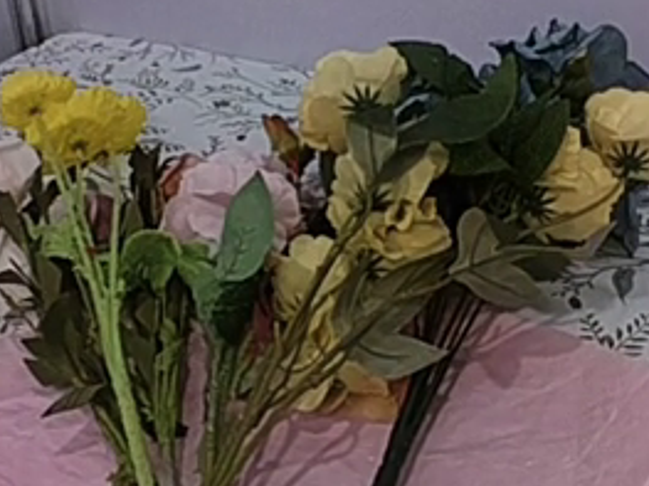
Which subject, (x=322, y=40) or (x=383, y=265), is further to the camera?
(x=322, y=40)

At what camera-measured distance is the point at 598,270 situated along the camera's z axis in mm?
434

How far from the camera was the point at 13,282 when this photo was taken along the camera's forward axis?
419 millimetres

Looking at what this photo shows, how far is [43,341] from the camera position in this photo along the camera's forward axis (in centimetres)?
37.3

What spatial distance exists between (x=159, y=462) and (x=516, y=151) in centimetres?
21.6

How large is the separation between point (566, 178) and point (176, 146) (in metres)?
0.314

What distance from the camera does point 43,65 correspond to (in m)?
0.775

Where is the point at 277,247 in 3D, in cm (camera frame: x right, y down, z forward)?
(-2.2, 0.2, 40.1)

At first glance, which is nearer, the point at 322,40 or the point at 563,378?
the point at 563,378

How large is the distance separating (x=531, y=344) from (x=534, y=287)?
0.028 meters

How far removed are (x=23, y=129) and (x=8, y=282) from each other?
12.8 centimetres

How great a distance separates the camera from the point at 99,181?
18.99 inches

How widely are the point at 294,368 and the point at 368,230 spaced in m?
0.071

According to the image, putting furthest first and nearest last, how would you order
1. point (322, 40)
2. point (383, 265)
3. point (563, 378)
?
point (322, 40) > point (383, 265) > point (563, 378)

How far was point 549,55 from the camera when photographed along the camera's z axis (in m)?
0.442

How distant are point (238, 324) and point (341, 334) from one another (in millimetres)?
59

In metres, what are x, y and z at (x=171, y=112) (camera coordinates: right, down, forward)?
(-0.121, -0.101, 0.649)

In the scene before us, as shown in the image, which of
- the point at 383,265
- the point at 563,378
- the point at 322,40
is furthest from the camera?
the point at 322,40

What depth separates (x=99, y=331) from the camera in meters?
0.390

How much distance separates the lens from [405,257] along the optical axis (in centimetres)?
37.3

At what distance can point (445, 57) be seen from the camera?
45.4cm

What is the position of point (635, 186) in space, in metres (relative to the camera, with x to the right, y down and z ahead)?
(0.160, -0.030, 0.413)
